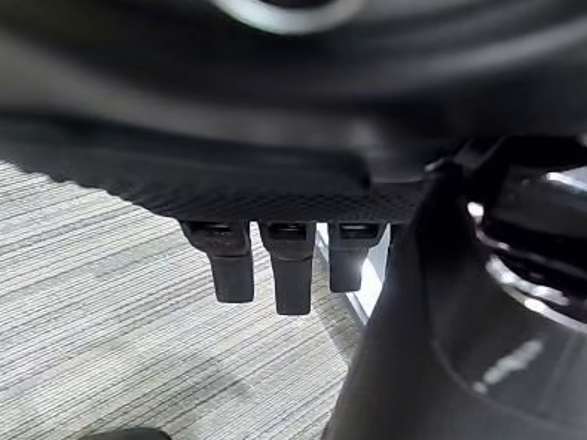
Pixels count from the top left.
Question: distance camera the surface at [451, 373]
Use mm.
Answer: Around 62 millimeters.

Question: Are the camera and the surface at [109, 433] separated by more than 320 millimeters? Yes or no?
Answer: Yes.

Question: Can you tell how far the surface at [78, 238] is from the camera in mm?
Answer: About 644 millimeters.

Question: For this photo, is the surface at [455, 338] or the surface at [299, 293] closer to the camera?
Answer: The surface at [455, 338], I think.

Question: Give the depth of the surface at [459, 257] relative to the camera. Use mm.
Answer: That's 66 millimeters.

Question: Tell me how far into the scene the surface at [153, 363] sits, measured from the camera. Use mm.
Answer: Estimated at 618 millimeters.

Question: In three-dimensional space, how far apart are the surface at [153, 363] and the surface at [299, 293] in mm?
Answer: They're about 513 millimeters apart.

